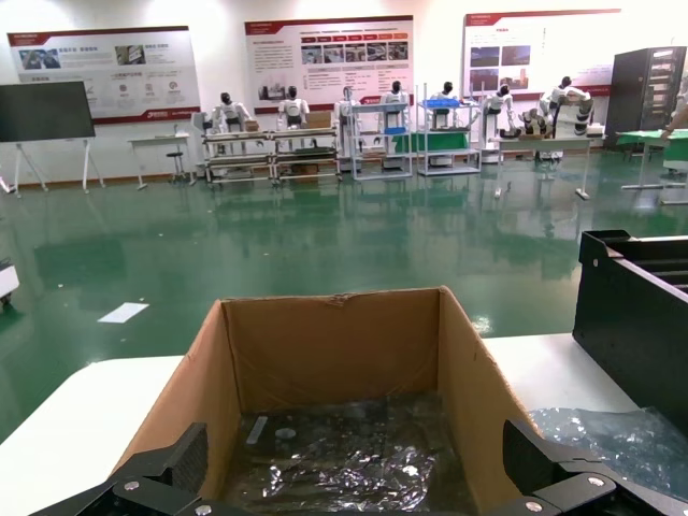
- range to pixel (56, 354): 2350 millimetres
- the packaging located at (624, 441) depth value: 429 millimetres
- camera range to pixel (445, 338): 435 millimetres
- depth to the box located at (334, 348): 465 millimetres
